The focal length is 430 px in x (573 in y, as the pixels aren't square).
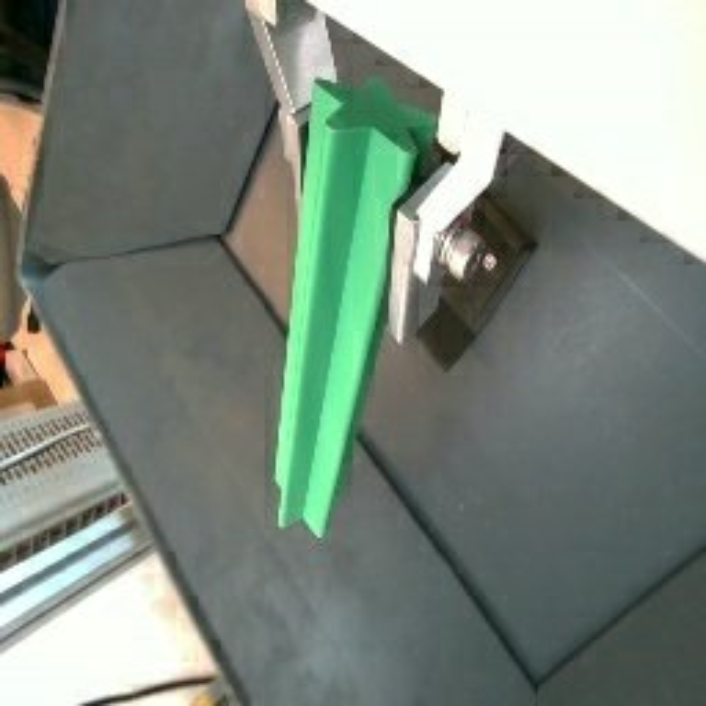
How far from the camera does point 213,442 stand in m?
0.461

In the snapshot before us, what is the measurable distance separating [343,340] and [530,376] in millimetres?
278

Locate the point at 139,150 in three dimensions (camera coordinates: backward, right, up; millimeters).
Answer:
(-482, -232, 171)

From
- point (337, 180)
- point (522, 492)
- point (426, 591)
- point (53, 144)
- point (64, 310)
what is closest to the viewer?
point (337, 180)

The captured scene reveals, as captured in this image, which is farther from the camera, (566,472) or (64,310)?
(64,310)

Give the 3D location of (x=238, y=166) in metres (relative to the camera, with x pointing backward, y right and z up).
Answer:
(-0.501, -0.124, 0.163)

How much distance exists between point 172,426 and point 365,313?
389mm

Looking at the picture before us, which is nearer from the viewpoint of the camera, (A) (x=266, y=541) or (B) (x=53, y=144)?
(A) (x=266, y=541)

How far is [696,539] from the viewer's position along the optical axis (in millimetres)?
326

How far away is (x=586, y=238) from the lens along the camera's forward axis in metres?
0.342

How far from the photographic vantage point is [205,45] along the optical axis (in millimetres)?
442

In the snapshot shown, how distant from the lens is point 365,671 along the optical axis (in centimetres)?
39.6

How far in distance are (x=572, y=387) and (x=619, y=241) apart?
0.094 metres

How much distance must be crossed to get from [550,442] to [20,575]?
0.493m

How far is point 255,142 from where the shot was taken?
490 millimetres

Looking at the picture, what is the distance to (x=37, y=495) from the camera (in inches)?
46.58

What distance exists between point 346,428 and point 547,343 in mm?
266

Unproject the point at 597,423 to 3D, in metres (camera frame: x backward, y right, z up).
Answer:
(-0.352, 0.208, -0.044)

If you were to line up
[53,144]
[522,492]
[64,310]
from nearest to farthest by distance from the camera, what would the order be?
[522,492]
[53,144]
[64,310]

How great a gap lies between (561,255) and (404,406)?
0.179m

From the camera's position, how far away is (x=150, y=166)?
1.611 ft

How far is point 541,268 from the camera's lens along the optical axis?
0.361 metres

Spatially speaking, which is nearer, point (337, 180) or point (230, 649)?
point (337, 180)
